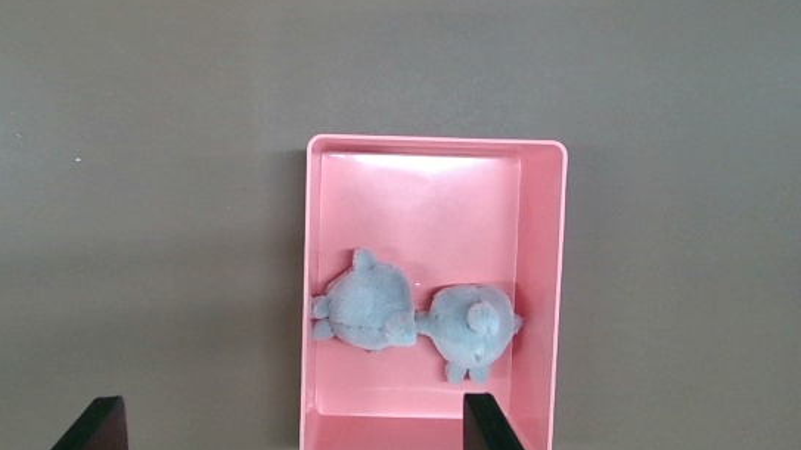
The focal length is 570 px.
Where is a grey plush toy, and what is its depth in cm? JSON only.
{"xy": [366, 309], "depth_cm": 56.9}
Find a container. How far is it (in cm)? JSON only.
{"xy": [455, 210], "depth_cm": 62.7}
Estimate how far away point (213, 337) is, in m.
0.64
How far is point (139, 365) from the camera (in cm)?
64.0
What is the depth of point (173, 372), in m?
0.64
